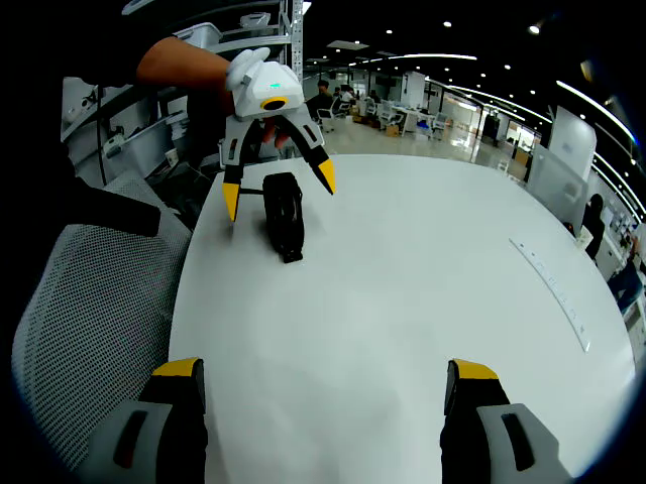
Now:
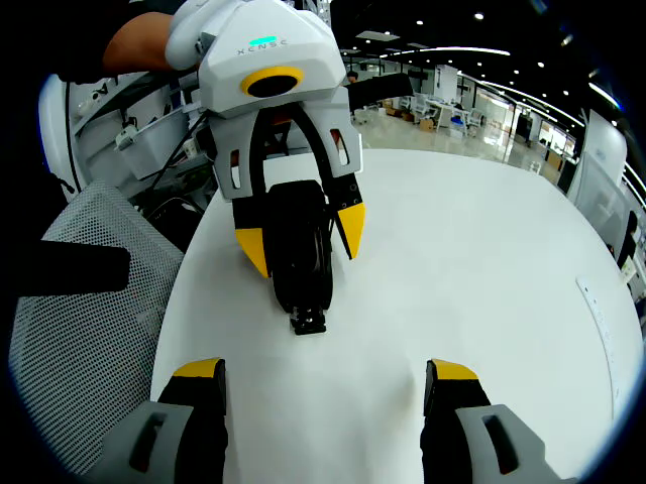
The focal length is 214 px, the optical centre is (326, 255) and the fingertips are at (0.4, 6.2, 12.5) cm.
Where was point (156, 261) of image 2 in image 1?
[170, 233]
